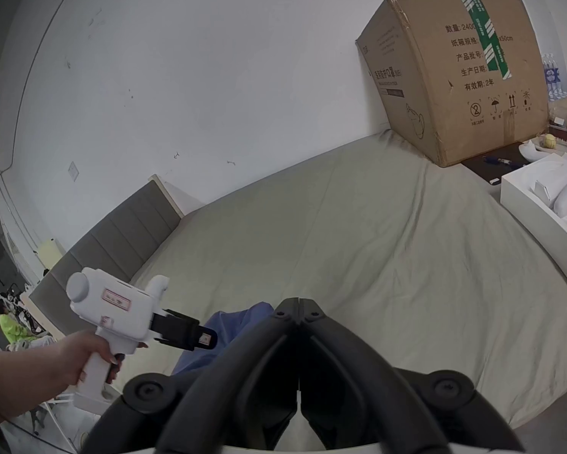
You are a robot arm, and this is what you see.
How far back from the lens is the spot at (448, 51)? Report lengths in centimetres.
Approx. 30.4 centimetres.
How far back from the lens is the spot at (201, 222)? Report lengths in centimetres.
Approx. 115.0 centimetres.
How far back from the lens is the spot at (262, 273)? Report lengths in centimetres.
Approx. 52.4 centimetres.
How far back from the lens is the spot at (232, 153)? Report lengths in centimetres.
Approx. 121.6 centimetres.
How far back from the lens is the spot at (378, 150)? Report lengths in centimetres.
Approx. 79.3 centimetres.
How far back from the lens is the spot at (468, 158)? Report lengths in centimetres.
Approx. 45.5 centimetres.
